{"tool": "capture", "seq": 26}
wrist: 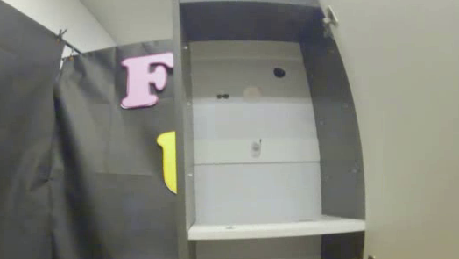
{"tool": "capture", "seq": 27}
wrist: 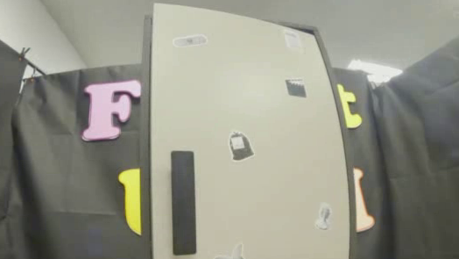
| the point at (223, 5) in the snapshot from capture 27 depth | 2.494 m |
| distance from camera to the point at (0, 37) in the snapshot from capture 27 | 1.368 m |
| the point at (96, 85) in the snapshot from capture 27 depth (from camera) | 1.334 m |
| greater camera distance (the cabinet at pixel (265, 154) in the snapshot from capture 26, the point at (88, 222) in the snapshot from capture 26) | the point at (88, 222) in the snapshot from capture 26 |
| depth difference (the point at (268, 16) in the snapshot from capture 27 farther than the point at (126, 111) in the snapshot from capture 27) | 1.323 m |
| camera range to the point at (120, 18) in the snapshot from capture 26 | 2.876 m |
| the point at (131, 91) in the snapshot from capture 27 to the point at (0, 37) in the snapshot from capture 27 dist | 1.186 m |
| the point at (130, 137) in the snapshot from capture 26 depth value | 1.221 m |
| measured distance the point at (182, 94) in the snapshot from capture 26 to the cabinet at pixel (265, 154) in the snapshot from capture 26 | 0.373 m |
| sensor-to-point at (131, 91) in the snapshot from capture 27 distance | 1.327 m |
